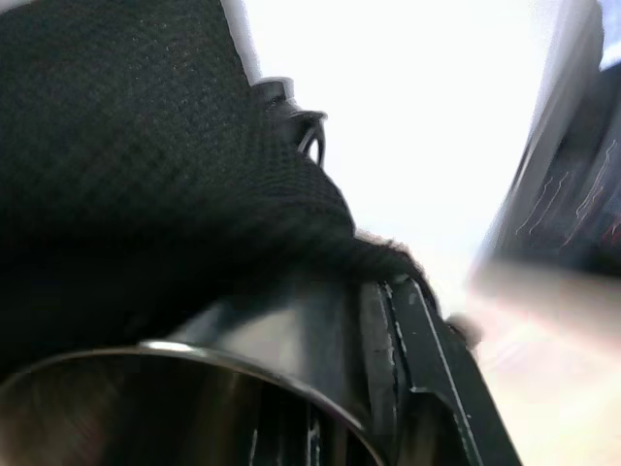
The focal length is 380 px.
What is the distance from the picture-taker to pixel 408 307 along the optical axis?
6.5cm

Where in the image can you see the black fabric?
(146, 145)

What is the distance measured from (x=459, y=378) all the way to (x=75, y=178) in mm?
68

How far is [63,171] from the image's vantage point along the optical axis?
59 millimetres

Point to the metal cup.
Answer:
(281,330)

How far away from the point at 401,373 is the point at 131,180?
0.05m

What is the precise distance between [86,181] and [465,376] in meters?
0.07

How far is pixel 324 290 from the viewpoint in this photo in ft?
0.21

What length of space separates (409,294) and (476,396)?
0.73 inches

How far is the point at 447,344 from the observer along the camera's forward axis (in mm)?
62

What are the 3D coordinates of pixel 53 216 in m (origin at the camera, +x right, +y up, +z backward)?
(-0.039, 0.003, -0.058)

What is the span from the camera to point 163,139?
0.199ft

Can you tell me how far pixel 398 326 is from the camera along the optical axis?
2.48 inches

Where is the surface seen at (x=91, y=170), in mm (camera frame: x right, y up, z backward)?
(-34, 10, -59)

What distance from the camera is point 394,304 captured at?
0.07m

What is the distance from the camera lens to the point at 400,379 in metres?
0.06
